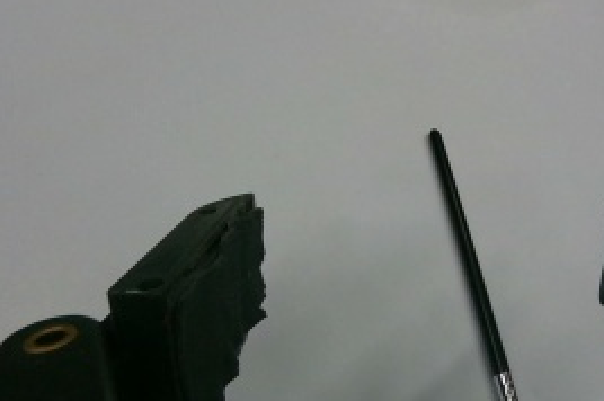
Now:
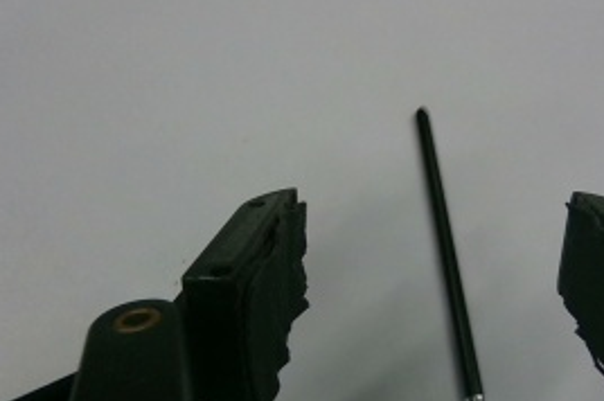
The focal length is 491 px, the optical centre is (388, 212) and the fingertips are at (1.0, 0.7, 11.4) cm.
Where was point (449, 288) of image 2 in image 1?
[474, 295]
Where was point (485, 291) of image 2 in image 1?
[509, 298]
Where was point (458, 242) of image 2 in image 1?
[481, 255]
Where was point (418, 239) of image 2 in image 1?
[441, 251]
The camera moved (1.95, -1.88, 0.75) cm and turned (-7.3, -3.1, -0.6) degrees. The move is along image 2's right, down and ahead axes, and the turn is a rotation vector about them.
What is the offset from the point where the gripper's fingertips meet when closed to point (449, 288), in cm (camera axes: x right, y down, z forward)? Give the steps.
In image 1: (474, 295)
Lens distortion: small
With the camera's turn undone = (474, 295) rotated by (7.3, 3.1, 0.6) degrees = (500, 233)
Disparity in y = 233 - 288 = -55 px
Pixels from centre = 233 - 212 = 21 px
Depth = (focal length * move down - pixels from centre * move ahead) / disparity = (491 * (-1.88) - 21 * 0.75) / (-55) = (-923.08 - 15.75) / (-55) = -938.83 / (-55) = 17.1 cm
Right of the camera = (x - centre x) * depth / focal length = (449 - 388) * 17.1 / 491 = 2.1 cm
Down from the camera = (y - centre y) * depth / focal length = (288 - 212) * 17.1 / 491 = 2.6 cm
From the fingertips = (right, down, depth) - fingertips = (2.1, 2.6, 17.1) - (1.0, 0.7, 11.4) = (1.1, 1.9, 5.7) cm
Between the fingers? no
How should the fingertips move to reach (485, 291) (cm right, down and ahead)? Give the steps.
In image 1: (509, 298)
Lens distortion: small
With the camera's turn undone = (509, 298) rotated by (7.3, 3.1, 0.6) degrees = (535, 237)
Disparity in y = 237 - 291 = -54 px
Pixels from centre = 237 - 212 = 25 px
Depth = (focal length * move down - pixels from centre * move ahead) / disparity = (491 * (-1.88) - 25 * 0.75) / (-54) = (-923.08 - 18.75) / (-54) = -941.83 / (-54) = 17.4 cm
Right of the camera = (x - centre x) * depth / focal length = (485 - 388) * 17.4 / 491 = 3.4 cm
Down from the camera = (y - centre y) * depth / focal length = (291 - 212) * 17.4 / 491 = 2.8 cm
From the fingertips = (right, down, depth) - fingertips = (3.4, 2.8, 17.4) - (1.0, 0.7, 11.4) = (2.4, 2.1, 6.0) cm
Between the fingers? no
